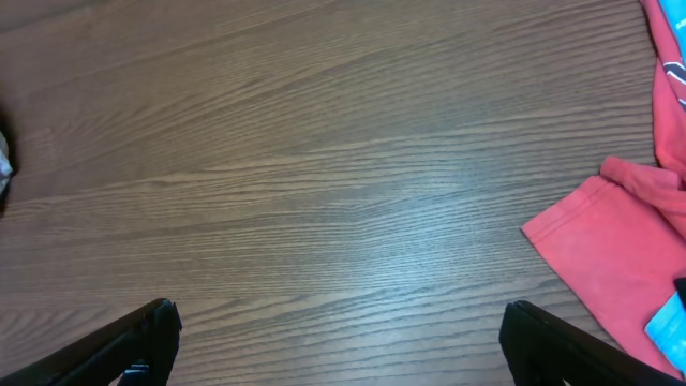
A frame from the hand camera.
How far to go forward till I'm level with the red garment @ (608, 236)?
~18.5 cm.
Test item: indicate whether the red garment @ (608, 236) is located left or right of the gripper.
Right.
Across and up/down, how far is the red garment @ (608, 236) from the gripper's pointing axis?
Right 23.1 cm / down 8.8 cm.
